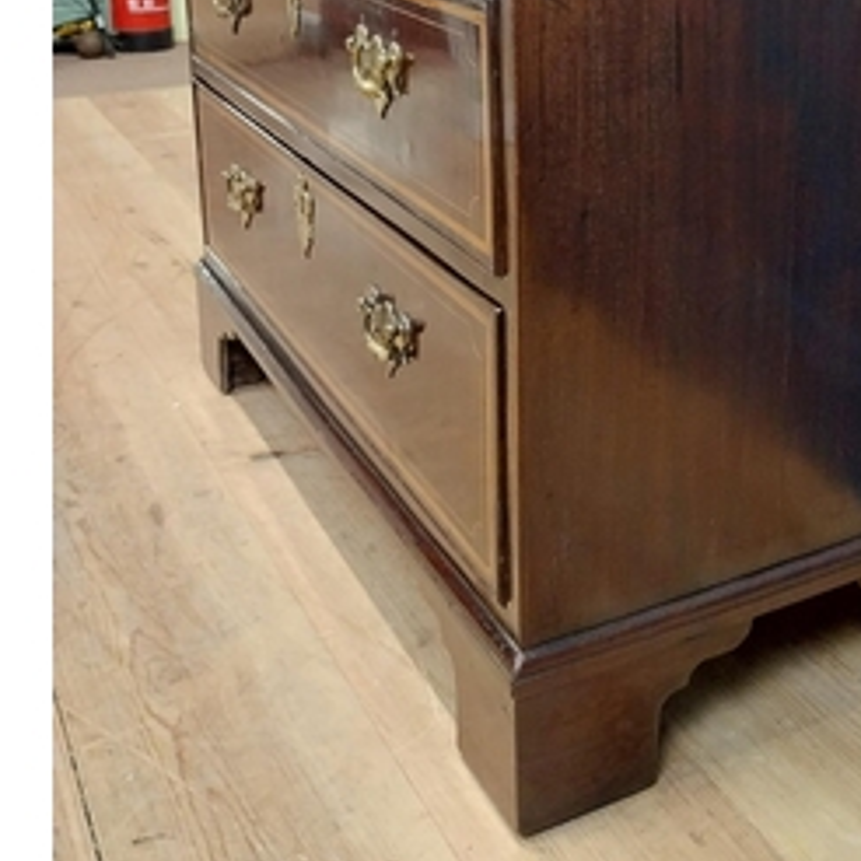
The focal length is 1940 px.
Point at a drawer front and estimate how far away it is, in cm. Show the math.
Position in the image: (365, 327)
Endpoints: (197, 89), (498, 593)
Size in pixels = √((498 - 197)² + (593 - 89)²) = 587 px
Actual size ≈ 44.2 cm
Depth = focal length × actual size / size in pixels = 1940 × 44.2 / 587 = 146.1 cm
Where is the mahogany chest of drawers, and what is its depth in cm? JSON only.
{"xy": [642, 12], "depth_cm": 121.2}
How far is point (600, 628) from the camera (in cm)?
130.0
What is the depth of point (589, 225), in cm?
123.1
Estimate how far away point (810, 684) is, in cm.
145.1
